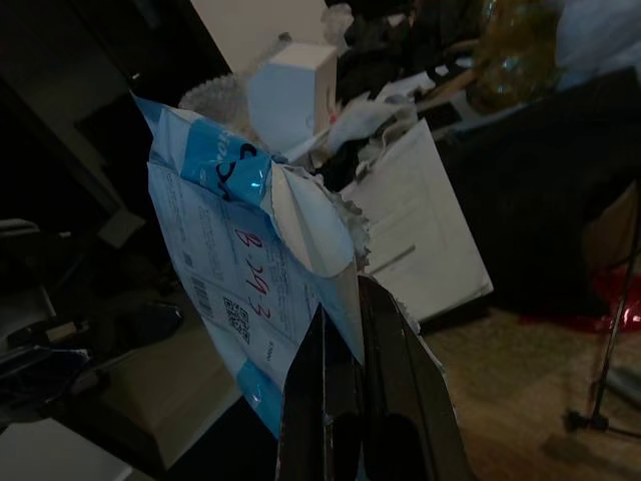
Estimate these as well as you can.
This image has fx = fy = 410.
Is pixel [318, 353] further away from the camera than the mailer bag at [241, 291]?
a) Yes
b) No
b)
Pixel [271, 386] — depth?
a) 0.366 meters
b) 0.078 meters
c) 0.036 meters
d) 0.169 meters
d)
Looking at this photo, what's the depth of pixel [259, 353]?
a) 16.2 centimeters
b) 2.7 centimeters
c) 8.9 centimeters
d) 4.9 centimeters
a)
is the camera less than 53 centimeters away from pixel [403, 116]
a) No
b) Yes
b)
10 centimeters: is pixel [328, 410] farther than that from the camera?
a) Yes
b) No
b)
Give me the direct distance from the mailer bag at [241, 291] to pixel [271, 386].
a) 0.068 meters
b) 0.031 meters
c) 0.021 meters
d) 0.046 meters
d)
